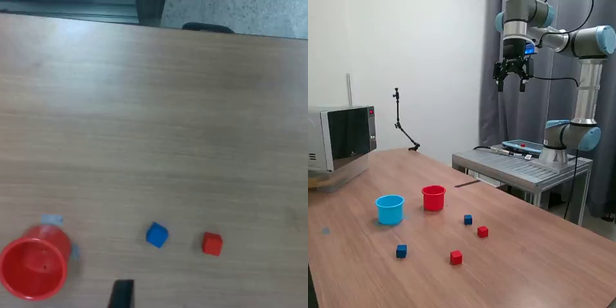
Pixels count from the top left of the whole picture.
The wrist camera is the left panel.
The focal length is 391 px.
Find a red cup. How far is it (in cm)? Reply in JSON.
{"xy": [32, 268], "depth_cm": 61.9}
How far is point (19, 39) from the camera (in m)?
0.56
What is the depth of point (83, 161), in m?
0.60
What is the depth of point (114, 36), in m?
0.56
